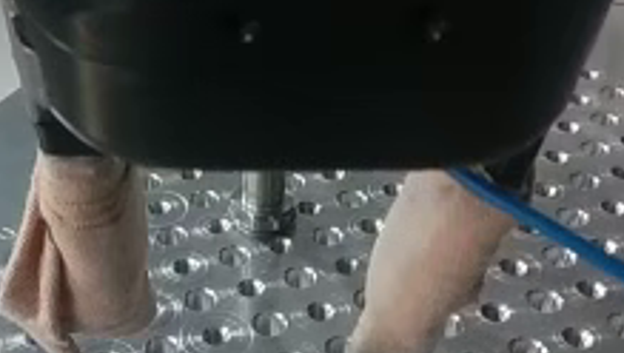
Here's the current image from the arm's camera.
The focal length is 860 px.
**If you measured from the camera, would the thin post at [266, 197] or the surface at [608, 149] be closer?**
thin post at [266, 197]

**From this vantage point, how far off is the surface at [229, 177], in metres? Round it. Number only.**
0.27

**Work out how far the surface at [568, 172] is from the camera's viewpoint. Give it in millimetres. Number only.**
281

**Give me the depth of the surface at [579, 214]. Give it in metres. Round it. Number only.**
0.27

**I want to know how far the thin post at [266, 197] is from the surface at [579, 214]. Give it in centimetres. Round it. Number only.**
9

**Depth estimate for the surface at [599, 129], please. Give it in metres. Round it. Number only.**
0.30

